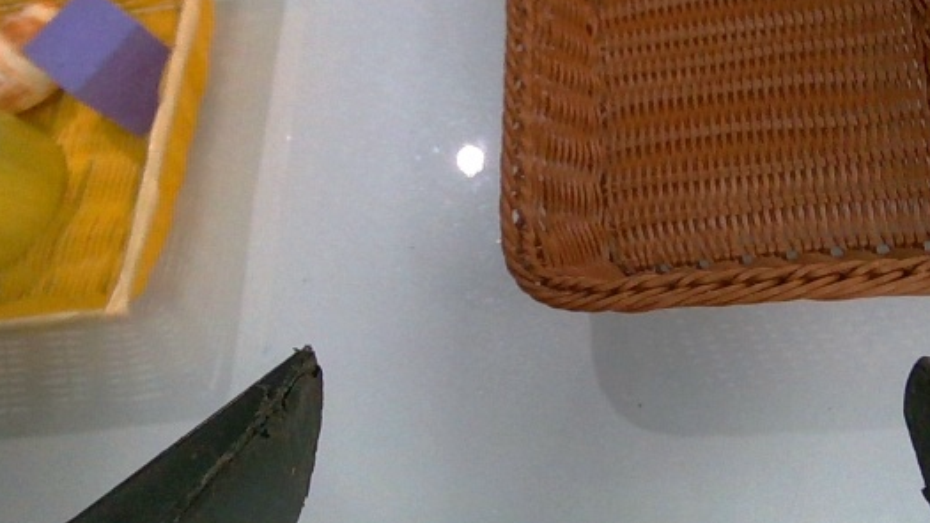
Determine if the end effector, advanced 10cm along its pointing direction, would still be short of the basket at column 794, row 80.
Yes

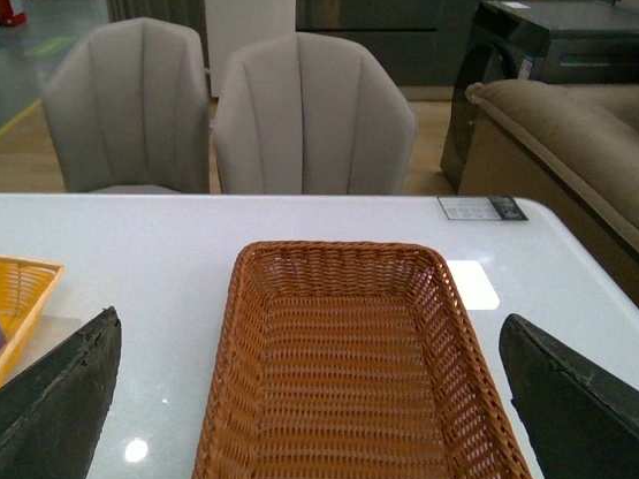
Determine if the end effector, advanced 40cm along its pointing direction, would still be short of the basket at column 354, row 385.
No

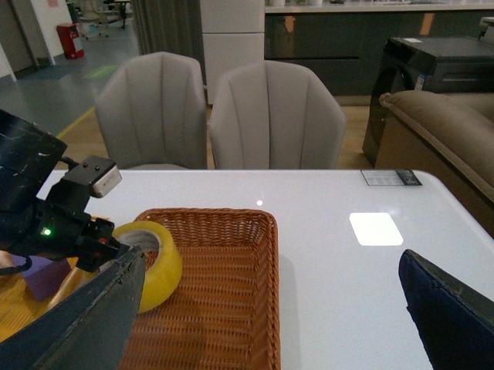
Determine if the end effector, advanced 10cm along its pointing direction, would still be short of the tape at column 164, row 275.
Yes

